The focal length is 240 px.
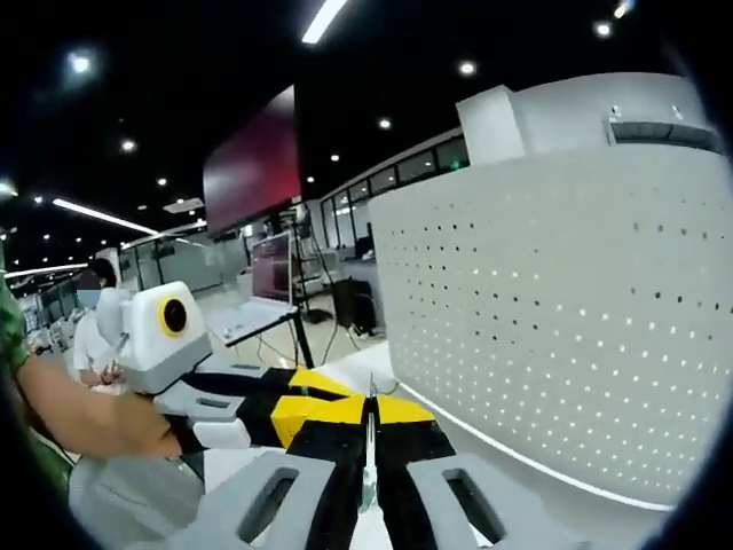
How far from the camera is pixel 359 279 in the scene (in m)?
2.800

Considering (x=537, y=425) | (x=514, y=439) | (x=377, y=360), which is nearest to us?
(x=537, y=425)

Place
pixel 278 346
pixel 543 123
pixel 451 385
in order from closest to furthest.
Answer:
pixel 451 385, pixel 543 123, pixel 278 346

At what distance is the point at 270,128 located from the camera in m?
0.538

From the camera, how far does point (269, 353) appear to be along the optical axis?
248.6cm

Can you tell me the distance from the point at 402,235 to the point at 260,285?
2.311 ft

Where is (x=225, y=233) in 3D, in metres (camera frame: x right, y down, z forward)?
(-0.537, -0.187, 0.767)

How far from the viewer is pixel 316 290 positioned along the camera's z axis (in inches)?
181.77

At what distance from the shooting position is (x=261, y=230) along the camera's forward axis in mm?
4858

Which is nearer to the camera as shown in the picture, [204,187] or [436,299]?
[436,299]

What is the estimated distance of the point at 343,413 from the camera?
8.9cm

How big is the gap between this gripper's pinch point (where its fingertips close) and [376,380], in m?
0.405

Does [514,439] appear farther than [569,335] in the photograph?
Yes

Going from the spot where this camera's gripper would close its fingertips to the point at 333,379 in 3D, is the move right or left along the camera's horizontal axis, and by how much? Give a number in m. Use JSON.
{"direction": "left", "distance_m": 0.096}

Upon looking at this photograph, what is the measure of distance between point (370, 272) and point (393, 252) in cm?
218.9

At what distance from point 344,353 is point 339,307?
68.4cm

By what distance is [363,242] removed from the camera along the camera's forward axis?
2.940 meters

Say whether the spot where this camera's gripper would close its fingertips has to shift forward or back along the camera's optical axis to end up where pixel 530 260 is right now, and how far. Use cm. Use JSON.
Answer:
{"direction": "forward", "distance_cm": 6.7}

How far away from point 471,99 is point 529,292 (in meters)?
2.930

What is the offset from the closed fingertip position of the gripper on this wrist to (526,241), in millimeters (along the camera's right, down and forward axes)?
(138, -96, 67)

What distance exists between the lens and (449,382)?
13.29 inches

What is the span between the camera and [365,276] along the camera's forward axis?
2.686 metres

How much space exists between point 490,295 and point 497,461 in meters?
0.239

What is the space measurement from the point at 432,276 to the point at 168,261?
21.143 ft

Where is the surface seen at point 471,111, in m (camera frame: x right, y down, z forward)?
(1.143, -1.948, 2.055)

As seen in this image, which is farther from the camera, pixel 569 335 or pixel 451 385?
pixel 451 385

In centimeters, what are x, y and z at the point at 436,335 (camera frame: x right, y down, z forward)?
(9.8, 7.6, 34.3)
